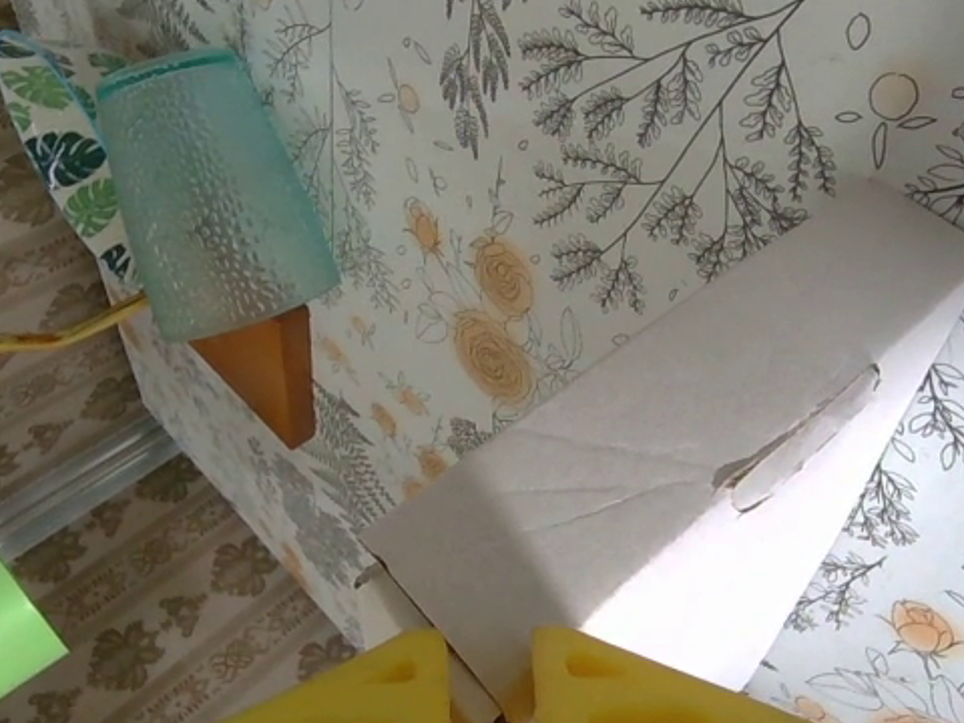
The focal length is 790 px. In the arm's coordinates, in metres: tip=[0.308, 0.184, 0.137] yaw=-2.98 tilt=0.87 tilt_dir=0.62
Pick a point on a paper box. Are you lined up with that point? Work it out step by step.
Paper box: at (681, 474)
Going straight down, the gripper lands at: (660, 510)
Gap right in the image ≈ -0.002 m
Gap up in the image ≈ -0.002 m
Image right, in the arm's axes = (cos(yaw), sin(yaw)) = (cos(-2.98), sin(-2.98)) = (-0.987, -0.161)
Image up, in the arm's axes = (-sin(yaw), cos(yaw)) = (0.161, -0.987)
Move = gap right × image right + gap up × image up = -0.002 × (-0.987, -0.161) + (-0.002) × (0.161, -0.987) = (0.002, 0.002) m
Goal = tip + move = (0.308, 0.184) + (0.002, 0.002) = (0.310, 0.186) m
Length of the move = √(0.002² + 0.002²) = 0.003 m
Lined up (within 0.02 m)? 0.003 < 0.02, so yes
